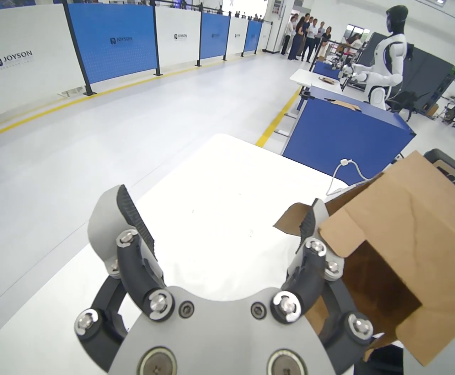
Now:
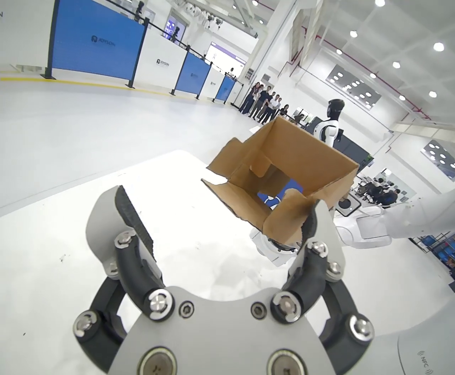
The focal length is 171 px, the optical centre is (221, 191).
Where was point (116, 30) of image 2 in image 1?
[128, 23]
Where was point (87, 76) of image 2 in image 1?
[121, 80]
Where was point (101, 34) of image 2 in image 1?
[117, 33]
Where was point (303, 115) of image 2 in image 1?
[357, 34]
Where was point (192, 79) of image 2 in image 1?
[215, 40]
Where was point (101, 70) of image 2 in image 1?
[129, 69]
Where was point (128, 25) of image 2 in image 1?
[137, 11]
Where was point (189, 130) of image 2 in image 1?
[224, 99]
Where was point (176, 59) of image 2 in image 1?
[192, 25]
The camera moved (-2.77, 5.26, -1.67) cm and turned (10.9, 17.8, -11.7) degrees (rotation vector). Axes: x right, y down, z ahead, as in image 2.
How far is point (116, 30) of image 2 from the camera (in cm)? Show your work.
Match in image 1: (128, 23)
Lens distortion: too large to triangulate
Estimated depth ≈ 232.3 cm
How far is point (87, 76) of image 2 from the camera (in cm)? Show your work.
Match in image 1: (121, 80)
Lens distortion: too large to triangulate
Estimated depth ≈ 255.7 cm
